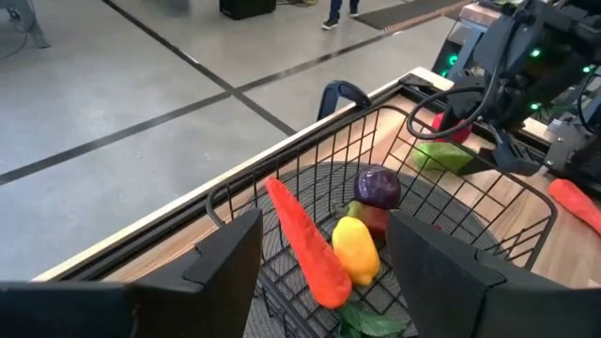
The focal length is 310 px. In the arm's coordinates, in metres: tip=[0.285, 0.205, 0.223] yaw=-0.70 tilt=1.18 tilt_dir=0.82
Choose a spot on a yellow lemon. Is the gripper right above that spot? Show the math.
Yellow lemon: pixel (355, 246)
Where the gripper would land: below the picture
Offset right in the picture ≈ 0.071 m
Offset up in the picture ≈ 0.120 m
Picture right, in the arm's axes = (cos(yaw), sin(yaw)) = (cos(-0.70), sin(-0.70)) = (0.765, -0.644)
Picture up, in the arm's axes = (-sin(yaw), cos(yaw)) = (0.644, 0.765)
Move = offset right × picture right + offset up × picture up = 0.071 × (0.765, -0.644) + 0.120 × (0.644, 0.765) = (0.132, 0.046) m
New position = tip + move = (0.285, 0.205) + (0.132, 0.046) = (0.417, 0.251) m
Length of the move = √(0.132² + 0.046²) = 0.140 m
Lined up (within 0.02 m)? 0.140 ≥ 0.02, so no
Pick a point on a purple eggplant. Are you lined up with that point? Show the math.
Purple eggplant: pixel (377, 184)
Where the gripper would land: below the picture
Offset right in the picture ≈ 0.110 m
Offset up in the picture ≈ 0.212 m
Picture right, in the arm's axes = (cos(yaw), sin(yaw)) = (cos(-0.70), sin(-0.70)) = (0.765, -0.644)
Picture up, in the arm's axes = (-sin(yaw), cos(yaw)) = (0.644, 0.765)
Move = offset right × picture right + offset up × picture up = 0.110 × (0.765, -0.644) + 0.212 × (0.644, 0.765) = (0.221, 0.091) m
New position = tip + move = (0.285, 0.205) + (0.221, 0.091) = (0.506, 0.296) m
Length of the move = √(0.221² + 0.091²) = 0.239 m
Lined up (within 0.02 m)? 0.239 ≥ 0.02, so no
